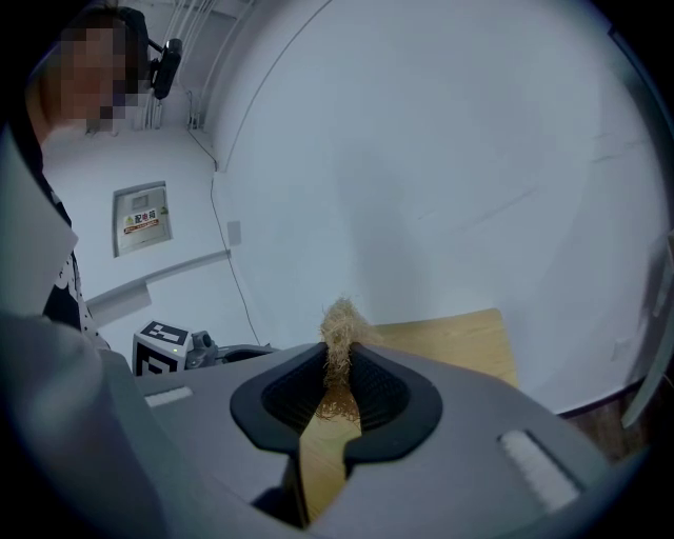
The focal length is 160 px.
Comparing the point at [415, 348] with the point at [271, 216], the nearer to the camera is the point at [415, 348].
Comparing the point at [355, 122] with the point at [219, 274], the nearer to the camera is the point at [355, 122].
Comparing the point at [414, 190] with the point at [232, 253], the nearer to the camera is the point at [414, 190].
The distance between the lens and the point at [467, 283] is 35.8 cm.
The estimated distance from the point at [219, 274] to the point at [467, 283] is 141.2 cm.
